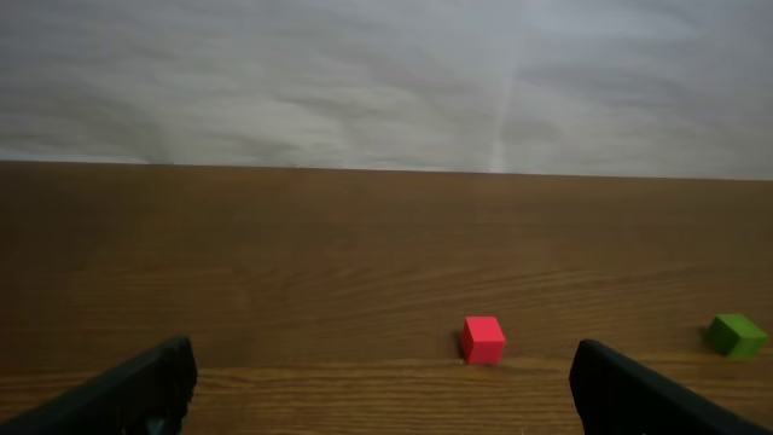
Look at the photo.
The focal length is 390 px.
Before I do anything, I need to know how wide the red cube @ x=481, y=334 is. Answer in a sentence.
The red cube @ x=481, y=334 measures 0.035 m across.
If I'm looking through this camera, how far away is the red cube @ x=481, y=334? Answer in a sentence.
Along the camera's viewing axis, the red cube @ x=481, y=334 is 0.309 m out.
